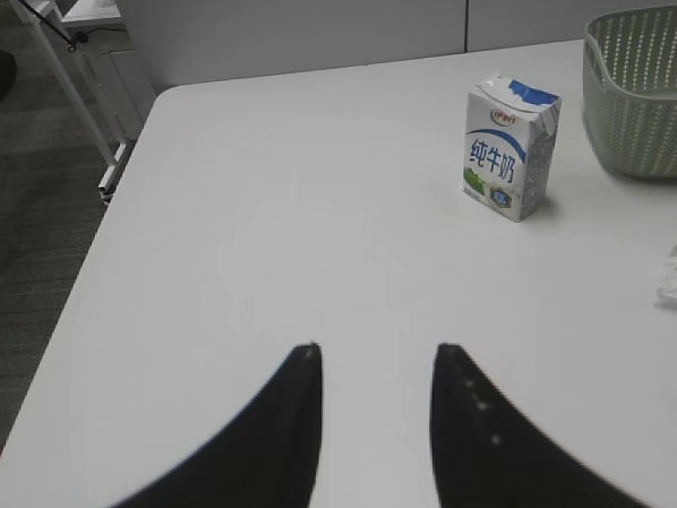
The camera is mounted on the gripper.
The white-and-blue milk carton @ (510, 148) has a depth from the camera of 42 centimeters.
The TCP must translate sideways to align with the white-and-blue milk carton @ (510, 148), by 11 centimeters to the right.
